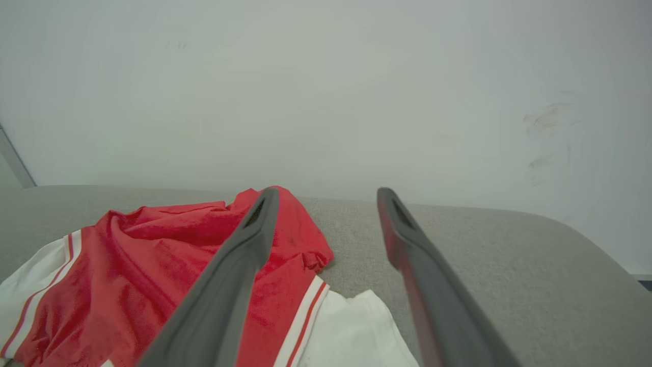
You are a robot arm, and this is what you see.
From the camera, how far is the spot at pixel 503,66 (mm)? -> 447 mm
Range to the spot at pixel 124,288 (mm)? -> 236 mm
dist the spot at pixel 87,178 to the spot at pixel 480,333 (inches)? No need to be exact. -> 37 in
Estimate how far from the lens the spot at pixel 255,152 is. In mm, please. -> 580 mm
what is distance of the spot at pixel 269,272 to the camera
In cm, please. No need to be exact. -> 25 cm
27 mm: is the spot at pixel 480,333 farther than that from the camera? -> yep
